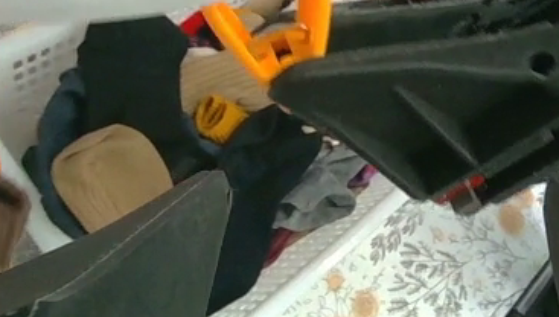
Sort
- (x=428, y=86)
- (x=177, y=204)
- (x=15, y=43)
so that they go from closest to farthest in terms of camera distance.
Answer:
(x=177, y=204) → (x=428, y=86) → (x=15, y=43)

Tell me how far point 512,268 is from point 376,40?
58.1 centimetres

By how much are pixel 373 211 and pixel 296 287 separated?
118 mm

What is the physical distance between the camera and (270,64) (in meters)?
0.187

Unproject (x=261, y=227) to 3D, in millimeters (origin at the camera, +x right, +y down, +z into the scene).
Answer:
(-12, 53, 526)

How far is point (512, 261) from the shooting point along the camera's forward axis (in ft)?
2.335

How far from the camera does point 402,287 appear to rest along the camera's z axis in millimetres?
649

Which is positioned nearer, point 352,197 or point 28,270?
point 28,270

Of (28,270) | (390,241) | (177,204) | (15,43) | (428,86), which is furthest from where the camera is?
(390,241)

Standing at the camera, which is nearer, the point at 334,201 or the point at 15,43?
the point at 15,43

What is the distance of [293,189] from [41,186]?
18.1 cm

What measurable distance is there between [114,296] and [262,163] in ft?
1.392

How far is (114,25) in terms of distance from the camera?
503 millimetres

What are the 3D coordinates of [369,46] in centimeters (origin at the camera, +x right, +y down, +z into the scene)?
(2.8, -3.5, 19.9)

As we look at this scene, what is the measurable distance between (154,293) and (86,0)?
5.9 cm

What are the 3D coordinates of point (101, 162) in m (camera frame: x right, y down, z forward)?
(-0.118, 0.001, 0.473)

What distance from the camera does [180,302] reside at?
12.7cm

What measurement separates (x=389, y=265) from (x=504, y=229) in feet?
0.545

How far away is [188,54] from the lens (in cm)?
55.2

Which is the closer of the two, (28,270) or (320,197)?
(28,270)

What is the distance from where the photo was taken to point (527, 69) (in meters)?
0.186

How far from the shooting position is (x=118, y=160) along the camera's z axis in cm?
48.2

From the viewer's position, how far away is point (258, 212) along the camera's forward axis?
523 millimetres
